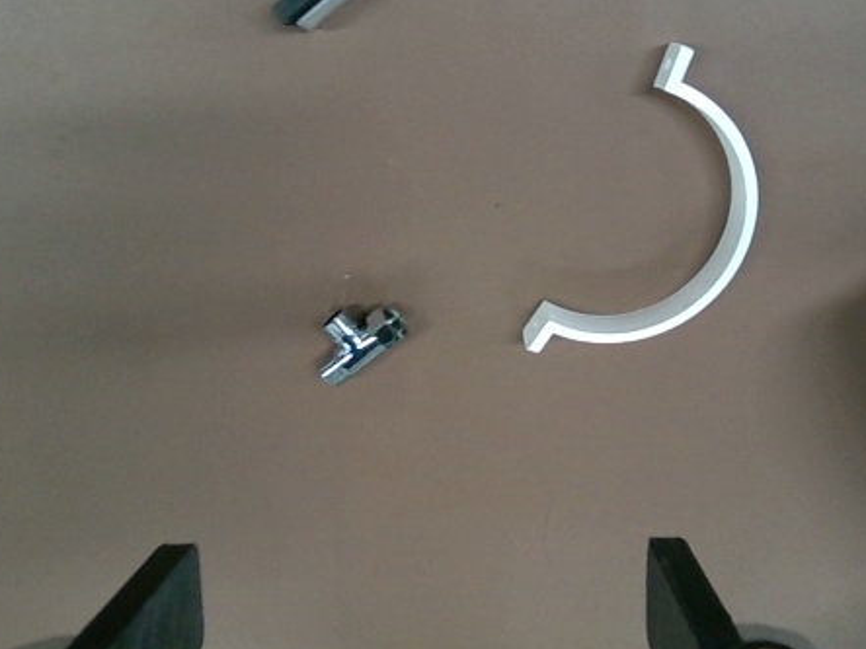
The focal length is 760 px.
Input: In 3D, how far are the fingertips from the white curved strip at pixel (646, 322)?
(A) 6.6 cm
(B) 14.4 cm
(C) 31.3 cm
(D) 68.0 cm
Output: C
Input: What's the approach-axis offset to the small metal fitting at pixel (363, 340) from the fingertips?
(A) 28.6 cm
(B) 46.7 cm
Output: A
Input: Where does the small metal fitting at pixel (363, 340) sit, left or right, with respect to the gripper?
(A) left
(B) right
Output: A
